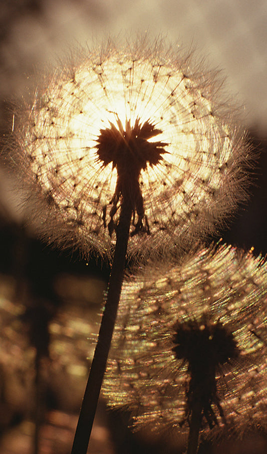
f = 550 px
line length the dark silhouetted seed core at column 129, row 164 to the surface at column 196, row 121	19 mm
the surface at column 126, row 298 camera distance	126 mm
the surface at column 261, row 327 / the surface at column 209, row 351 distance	13 mm
